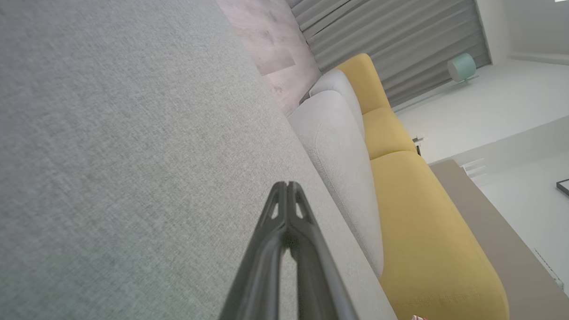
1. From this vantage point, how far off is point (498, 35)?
Roughly 279.0 centimeters.
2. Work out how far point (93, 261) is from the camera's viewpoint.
Roughly 9.9 centimeters from the viewpoint.
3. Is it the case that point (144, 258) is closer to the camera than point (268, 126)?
yes
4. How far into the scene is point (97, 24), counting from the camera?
Estimated at 14.7 centimeters.
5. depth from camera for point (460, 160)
Maybe 172.8 centimeters.
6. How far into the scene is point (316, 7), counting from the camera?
Depth: 312.3 centimeters.
